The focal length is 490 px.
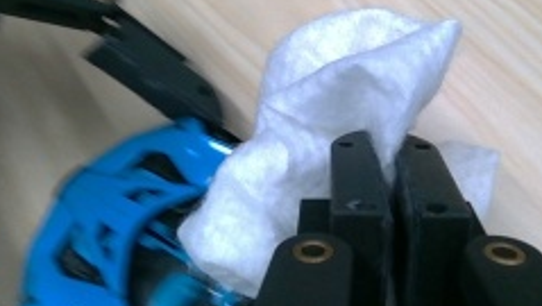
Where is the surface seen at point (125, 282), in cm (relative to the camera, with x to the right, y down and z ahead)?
(-3.4, 3.0, 12.2)

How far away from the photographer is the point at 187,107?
0.140 meters

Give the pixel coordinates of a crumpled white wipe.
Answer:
[339,103]

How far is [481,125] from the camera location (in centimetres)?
15.4

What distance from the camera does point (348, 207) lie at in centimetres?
7.2

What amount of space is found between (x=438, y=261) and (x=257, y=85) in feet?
0.365

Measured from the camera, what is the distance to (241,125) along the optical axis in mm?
163

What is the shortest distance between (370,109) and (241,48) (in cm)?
9.6

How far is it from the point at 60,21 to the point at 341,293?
0.111m

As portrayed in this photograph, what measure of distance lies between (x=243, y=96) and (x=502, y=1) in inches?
4.08

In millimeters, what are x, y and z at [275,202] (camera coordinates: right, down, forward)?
(1, 9, 89)

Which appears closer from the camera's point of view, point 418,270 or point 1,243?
point 418,270

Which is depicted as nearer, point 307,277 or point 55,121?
point 307,277

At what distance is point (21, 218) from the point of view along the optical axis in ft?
0.517

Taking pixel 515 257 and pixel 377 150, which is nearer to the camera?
pixel 515 257

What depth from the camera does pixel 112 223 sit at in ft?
0.425

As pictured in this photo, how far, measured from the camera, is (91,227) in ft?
0.428

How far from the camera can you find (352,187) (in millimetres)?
77
